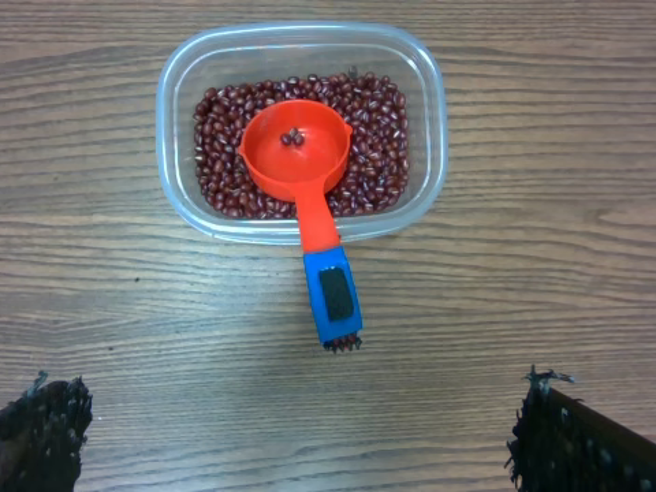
**Question:** Tell me which of point (x=183, y=213) and point (x=535, y=338) is more distant from the lens.
[A] point (x=183, y=213)
[B] point (x=535, y=338)
**Answer:** [B] point (x=535, y=338)

**Question:** Depth to the tub at (x=182, y=82), please.
[A] 243 mm
[B] 118 mm
**Answer:** [A] 243 mm

**Question:** Please report the distance between the lens and point (x=570, y=207).
[A] 329 mm
[B] 1048 mm
[C] 184 mm
[D] 587 mm
**Answer:** [A] 329 mm

**Question:** How far is point (x=412, y=264) from me, looking through this camera?
[A] 1384 mm
[B] 319 mm
[C] 520 mm
[D] 849 mm
**Answer:** [B] 319 mm

**Question:** Find the distance between point (x=576, y=286) and the camera.
[A] 701 mm
[B] 329 mm
**Answer:** [B] 329 mm

**Question:** Distance of point (x=627, y=242) from the lens?
[A] 332 mm
[B] 143 mm
[C] 94 mm
[D] 218 mm
**Answer:** [A] 332 mm

**Question:** Along the viewing direction, how far away is point (x=7, y=356)?
[A] 545 mm
[B] 294 mm
**Answer:** [B] 294 mm

